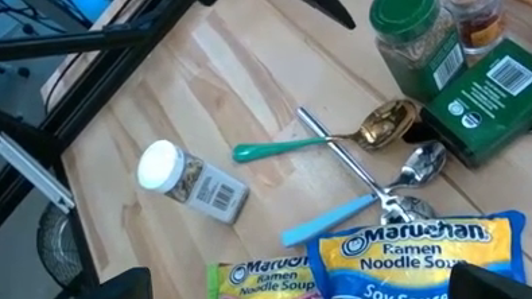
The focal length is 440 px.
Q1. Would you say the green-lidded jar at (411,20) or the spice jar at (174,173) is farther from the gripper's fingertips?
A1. the spice jar

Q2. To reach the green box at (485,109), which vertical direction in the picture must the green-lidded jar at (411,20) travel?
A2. down

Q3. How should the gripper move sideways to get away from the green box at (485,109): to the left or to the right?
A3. left

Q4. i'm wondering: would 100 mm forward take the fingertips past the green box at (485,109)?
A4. no

